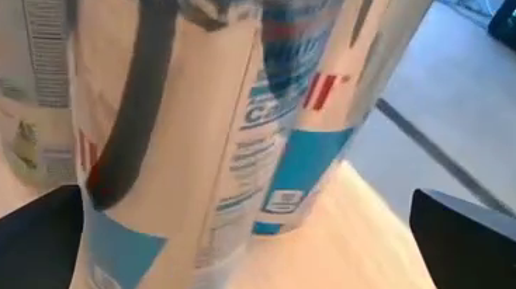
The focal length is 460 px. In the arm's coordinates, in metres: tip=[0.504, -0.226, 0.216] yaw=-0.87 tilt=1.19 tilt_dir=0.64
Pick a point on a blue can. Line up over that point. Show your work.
Blue can: at (180, 100)
Going straight down, the gripper lands at: (259, 202)
Offset right in the image ≈ -0.023 m
Offset up in the image ≈ -0.007 m (measured in the arm's xy plane; from this camera angle, the point appears above the landing spot)
Image right, in the arm's axes = (cos(yaw), sin(yaw)) = (cos(-0.87), sin(-0.87)) = (0.645, -0.764)
Image up, in the arm's axes = (-sin(yaw), cos(yaw)) = (0.764, 0.645)
Move = offset right × image right + offset up × image up = -0.023 × (0.645, -0.764) + (-0.007) × (0.764, 0.645) = (-0.020, 0.013) m
Target = tip + move = (0.504, -0.226) + (-0.020, 0.013) = (0.484, -0.213) m
Length of the move = √((-0.020)² + 0.013²) = 0.024 m
Lined up before moving (within 0.02 m)? 0.024 ≥ 0.02, so no
